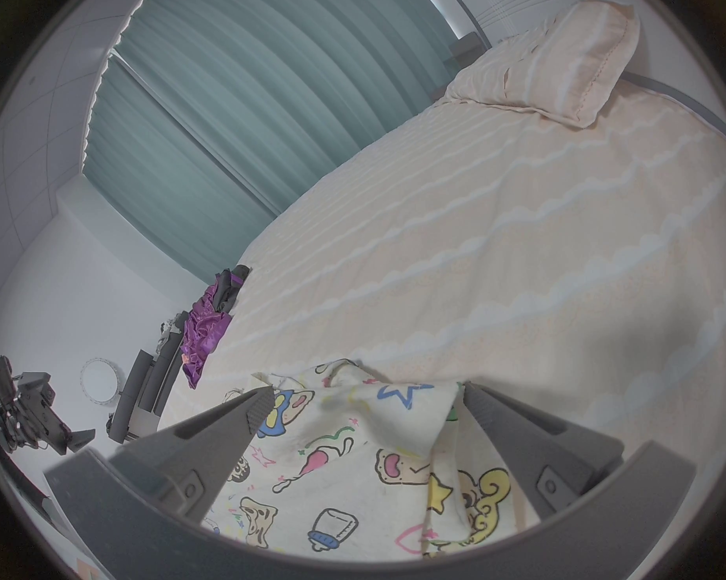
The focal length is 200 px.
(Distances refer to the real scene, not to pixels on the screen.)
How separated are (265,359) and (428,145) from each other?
0.518 m

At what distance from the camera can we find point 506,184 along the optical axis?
173 mm

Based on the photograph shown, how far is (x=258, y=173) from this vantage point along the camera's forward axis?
4.174ft

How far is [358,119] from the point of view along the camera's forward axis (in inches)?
40.28

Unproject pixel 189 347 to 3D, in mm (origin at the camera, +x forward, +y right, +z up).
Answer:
(550, -596, -198)

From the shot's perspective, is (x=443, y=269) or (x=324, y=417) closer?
(x=324, y=417)

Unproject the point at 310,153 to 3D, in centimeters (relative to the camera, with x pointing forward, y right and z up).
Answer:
(118.7, -35.5, 92.3)

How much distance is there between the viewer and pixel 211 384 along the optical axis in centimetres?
36.8

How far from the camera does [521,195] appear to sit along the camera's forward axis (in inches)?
6.04

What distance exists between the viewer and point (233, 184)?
1.323m

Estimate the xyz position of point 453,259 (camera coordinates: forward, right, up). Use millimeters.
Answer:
(168, 79, 27)

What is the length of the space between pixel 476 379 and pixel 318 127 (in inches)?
58.58

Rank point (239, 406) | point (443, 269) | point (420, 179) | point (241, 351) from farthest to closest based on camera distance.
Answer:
point (241, 351) > point (420, 179) > point (443, 269) > point (239, 406)

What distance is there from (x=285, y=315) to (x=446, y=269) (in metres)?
0.248

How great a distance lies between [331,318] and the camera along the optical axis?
230mm

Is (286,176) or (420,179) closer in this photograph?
(420,179)

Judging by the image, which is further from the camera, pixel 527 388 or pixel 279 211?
pixel 279 211

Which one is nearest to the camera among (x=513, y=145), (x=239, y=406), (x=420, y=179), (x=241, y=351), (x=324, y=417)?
(x=239, y=406)

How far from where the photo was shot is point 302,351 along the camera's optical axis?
0.227m

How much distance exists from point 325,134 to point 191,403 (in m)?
1.496

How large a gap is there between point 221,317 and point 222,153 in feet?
4.502

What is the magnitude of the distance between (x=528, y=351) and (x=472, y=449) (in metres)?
0.062

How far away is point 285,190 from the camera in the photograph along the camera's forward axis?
4.543 ft
